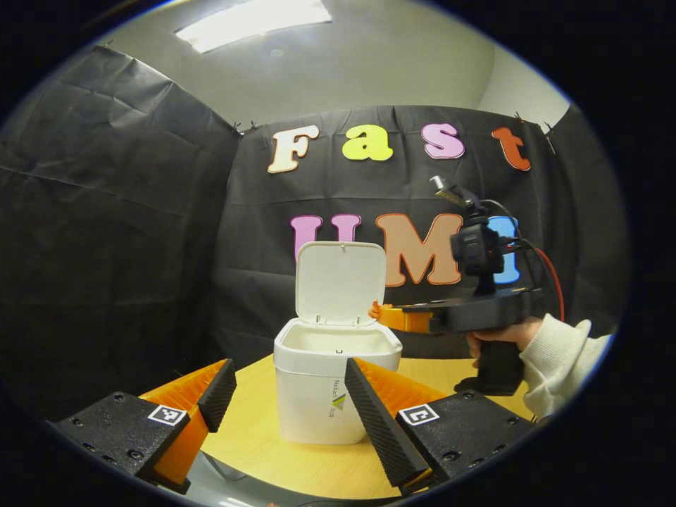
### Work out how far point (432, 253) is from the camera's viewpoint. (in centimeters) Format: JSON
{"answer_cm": 77.8}

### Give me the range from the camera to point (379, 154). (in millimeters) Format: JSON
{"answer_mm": 860}

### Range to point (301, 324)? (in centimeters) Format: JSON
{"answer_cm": 43.3}

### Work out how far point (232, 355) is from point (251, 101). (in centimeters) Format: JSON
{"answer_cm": 215.9}

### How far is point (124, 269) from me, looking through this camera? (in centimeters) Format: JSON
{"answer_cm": 43.8}

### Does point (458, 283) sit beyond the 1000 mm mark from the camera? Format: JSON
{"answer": false}

